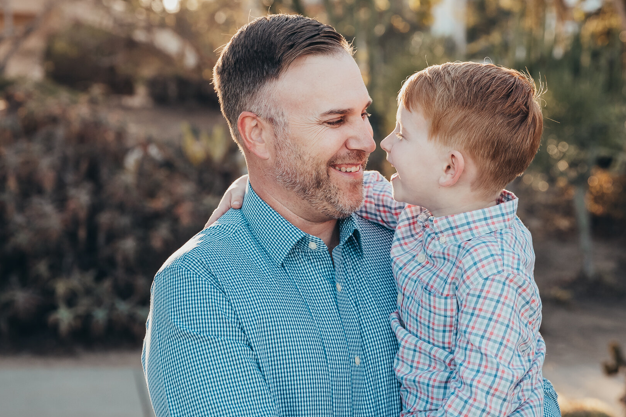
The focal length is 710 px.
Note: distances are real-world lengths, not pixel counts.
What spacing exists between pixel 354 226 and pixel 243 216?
326 mm

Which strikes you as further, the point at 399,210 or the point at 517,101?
the point at 399,210

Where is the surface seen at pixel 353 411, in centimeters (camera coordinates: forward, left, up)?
(180, -10, -52)

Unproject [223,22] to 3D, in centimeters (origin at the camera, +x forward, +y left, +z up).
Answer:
(2027, 256, 532)

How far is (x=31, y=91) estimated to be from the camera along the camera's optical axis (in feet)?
27.0

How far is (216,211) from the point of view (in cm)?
232

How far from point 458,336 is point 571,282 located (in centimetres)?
1016

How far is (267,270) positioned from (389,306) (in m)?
0.40

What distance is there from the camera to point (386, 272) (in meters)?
2.11

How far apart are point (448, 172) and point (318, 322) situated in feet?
1.79

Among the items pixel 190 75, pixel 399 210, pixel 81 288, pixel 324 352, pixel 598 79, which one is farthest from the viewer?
pixel 190 75

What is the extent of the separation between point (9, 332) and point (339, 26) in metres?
7.78

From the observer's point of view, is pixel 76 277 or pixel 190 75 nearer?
pixel 76 277

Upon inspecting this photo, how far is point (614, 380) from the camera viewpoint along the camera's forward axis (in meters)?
6.67

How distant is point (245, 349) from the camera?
63.3 inches

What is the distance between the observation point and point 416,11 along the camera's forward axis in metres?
16.2

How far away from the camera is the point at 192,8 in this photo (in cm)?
1990

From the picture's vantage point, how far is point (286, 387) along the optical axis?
1669 mm

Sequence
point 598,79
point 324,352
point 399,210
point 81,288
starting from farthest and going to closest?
1. point 598,79
2. point 81,288
3. point 399,210
4. point 324,352

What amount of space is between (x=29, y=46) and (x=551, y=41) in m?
16.3

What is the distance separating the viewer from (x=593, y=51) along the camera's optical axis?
14.3 metres

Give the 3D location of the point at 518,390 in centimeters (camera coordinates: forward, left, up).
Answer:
(175, -51, -45)

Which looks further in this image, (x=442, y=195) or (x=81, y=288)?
(x=81, y=288)
